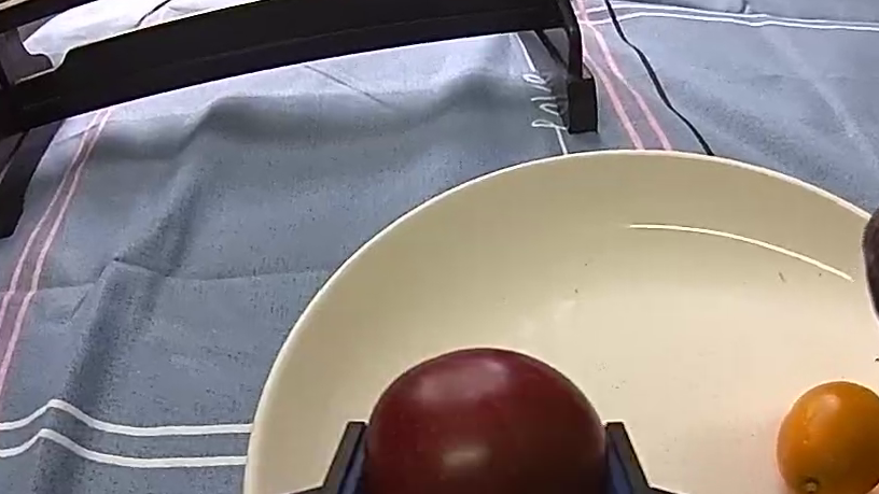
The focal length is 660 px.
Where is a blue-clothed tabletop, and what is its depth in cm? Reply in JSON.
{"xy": [63, 325], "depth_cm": 25.0}
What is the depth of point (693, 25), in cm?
42.8
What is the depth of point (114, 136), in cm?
35.2
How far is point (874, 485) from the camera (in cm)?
16.5
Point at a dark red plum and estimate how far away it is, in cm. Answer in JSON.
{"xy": [483, 465], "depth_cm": 9.5}
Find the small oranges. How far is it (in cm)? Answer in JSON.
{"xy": [833, 443], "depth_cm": 16.5}
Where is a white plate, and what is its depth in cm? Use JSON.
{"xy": [709, 260], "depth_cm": 25.3}
